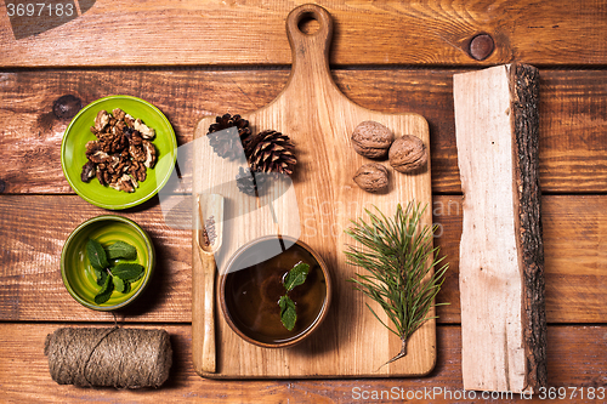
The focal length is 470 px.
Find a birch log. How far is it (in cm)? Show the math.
Pixel: (501, 229)
Endpoints: (497, 67), (506, 390)
Size in pixels = √((506 − 497)² + (390 − 67)²) = 323 px
Actual size ≈ 30.3 cm
Depth = focal length × actual size / size in pixels = 470 × 30.3 / 323 = 44.1 cm
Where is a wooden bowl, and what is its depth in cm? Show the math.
Pixel: (267, 288)
Endpoints: (230, 326), (317, 254)
Size in pixels = √((317 − 230)² + (326 − 254)²) = 113 px
Actual size ≈ 10.1 cm
Depth = focal length × actual size / size in pixels = 470 × 10.1 / 113 = 42.0 cm
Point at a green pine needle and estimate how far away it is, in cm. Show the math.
Pixel: (397, 268)
Endpoints: (376, 208), (406, 354)
Size in pixels = √((406 − 376)² + (354 − 208)²) = 149 px
Actual size ≈ 14.1 cm
Depth = focal length × actual size / size in pixels = 470 × 14.1 / 149 = 44.5 cm
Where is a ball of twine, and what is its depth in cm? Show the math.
Pixel: (109, 357)
Endpoints: (45, 353), (171, 359)
Size in pixels = √((171 − 45)² + (359 − 353)²) = 126 px
Actual size ≈ 12.1 cm
Depth = focal length × actual size / size in pixels = 470 × 12.1 / 126 = 45.1 cm
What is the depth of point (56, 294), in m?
0.49
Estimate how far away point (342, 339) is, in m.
0.45
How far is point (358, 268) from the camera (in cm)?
45.9
